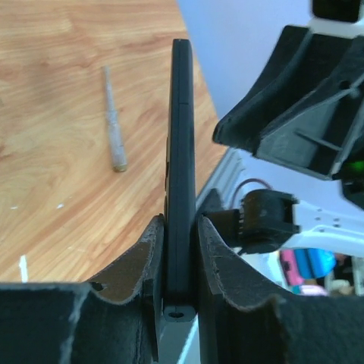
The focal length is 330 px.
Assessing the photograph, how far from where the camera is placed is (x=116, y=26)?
1.450 ft

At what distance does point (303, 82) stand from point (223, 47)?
480 millimetres

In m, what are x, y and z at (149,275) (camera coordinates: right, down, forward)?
(-0.008, 0.024, 0.083)

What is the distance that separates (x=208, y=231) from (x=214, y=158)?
0.55 m

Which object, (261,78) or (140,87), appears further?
(140,87)

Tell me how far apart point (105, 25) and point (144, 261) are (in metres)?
0.41

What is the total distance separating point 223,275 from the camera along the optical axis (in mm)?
84

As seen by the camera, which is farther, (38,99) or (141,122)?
(141,122)

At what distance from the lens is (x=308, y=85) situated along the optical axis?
24.3 cm

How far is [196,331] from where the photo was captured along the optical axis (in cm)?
47.5

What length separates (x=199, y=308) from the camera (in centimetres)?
10.6

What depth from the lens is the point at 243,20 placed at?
0.65m

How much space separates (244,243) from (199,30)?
17.79 inches

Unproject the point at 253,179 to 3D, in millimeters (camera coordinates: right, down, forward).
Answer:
(176, -4, 803)

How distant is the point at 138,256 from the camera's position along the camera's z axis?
0.10 metres

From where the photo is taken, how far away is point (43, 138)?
0.31 m

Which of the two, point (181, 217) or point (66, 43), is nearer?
point (181, 217)
